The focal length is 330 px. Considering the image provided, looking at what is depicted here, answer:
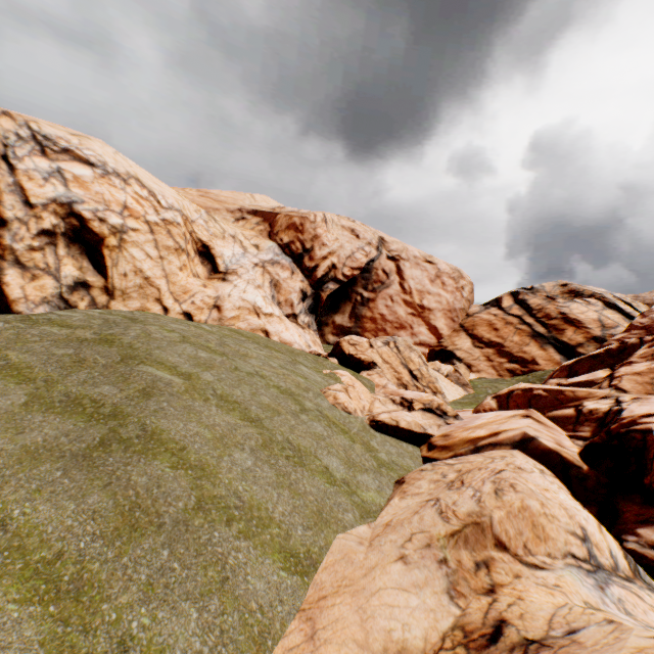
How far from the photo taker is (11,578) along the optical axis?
5227 millimetres

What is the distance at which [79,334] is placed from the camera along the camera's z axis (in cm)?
1382

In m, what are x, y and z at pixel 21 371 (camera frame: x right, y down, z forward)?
(-9.94, 1.45, 10.66)

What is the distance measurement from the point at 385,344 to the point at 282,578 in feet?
65.9

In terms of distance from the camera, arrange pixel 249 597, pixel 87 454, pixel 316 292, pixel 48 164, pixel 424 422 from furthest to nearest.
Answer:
pixel 316 292 → pixel 48 164 → pixel 424 422 → pixel 87 454 → pixel 249 597

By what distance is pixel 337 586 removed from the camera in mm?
6645

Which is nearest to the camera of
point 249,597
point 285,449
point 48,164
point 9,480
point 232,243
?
point 249,597

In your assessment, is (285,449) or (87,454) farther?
(285,449)

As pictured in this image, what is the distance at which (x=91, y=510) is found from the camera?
6582 mm

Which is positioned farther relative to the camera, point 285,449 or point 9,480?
point 285,449

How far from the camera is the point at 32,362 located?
1125 cm

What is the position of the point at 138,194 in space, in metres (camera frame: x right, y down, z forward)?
(-12.26, -8.61, 21.27)

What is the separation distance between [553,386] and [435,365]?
15.2 meters

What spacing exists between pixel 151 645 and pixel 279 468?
182 inches

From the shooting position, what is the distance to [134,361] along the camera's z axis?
40.6 feet

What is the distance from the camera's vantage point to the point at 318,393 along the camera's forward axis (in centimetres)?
1544

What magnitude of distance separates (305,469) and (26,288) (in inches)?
624

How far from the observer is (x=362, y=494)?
9.98 m

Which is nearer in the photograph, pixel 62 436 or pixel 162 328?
pixel 62 436

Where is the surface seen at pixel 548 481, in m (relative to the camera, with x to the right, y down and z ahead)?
(5.91, 4.14, 8.74)

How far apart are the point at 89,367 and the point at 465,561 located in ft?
41.6

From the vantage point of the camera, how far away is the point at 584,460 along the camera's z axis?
441 inches

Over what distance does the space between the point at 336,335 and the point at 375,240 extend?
12382 millimetres
